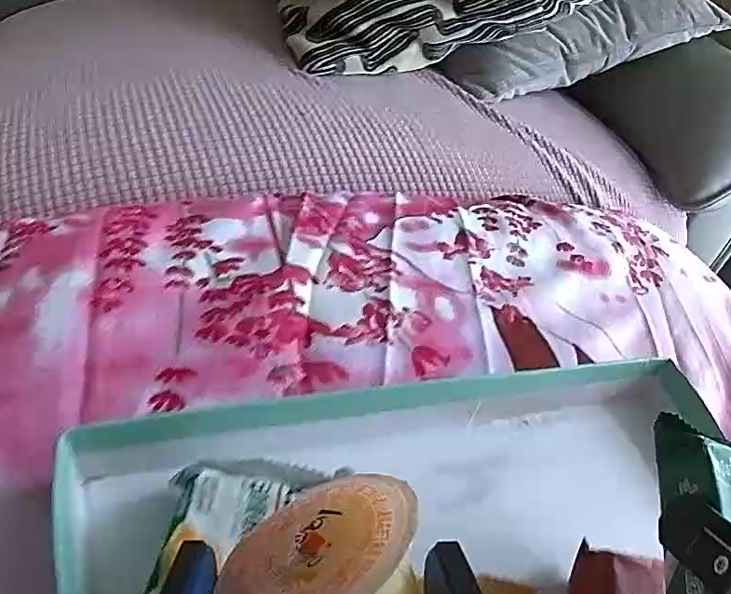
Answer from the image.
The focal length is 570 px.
- foreground pick, the point at (388, 164) vs the point at (521, 543): point at (521, 543)
- the point at (700, 452) range from camera (centimeters): 15.8
- sensor-to-point at (597, 18) distance (centimeters): 54.3
